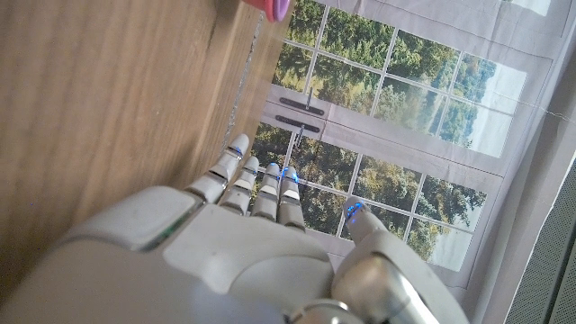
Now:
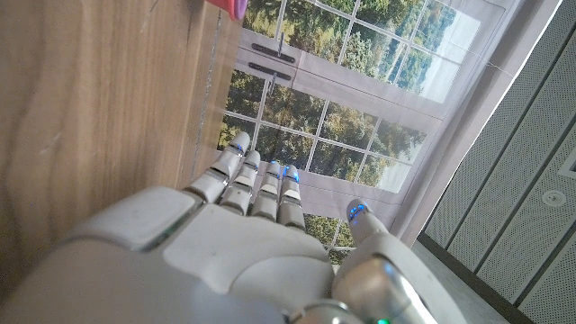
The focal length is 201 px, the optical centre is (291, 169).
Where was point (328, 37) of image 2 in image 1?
[359, 90]
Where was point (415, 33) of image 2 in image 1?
[453, 85]
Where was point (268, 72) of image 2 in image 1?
[295, 124]
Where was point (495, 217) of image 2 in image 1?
out of view
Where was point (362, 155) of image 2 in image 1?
[406, 218]
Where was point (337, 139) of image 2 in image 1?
[373, 197]
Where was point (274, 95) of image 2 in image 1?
[300, 148]
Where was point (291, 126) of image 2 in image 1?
[319, 181]
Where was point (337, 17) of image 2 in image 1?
[368, 72]
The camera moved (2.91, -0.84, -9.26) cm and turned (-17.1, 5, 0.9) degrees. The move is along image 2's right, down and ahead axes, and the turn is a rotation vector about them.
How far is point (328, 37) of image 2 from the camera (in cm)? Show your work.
Match in image 1: (359, 90)
Lens distortion: small, but non-square pixels can throw off triangulation
Depth ≈ 57.3 cm
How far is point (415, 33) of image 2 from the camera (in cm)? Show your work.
Match in image 1: (453, 85)
Lens distortion: small, but non-square pixels can throw off triangulation
Depth ≈ 59.7 cm
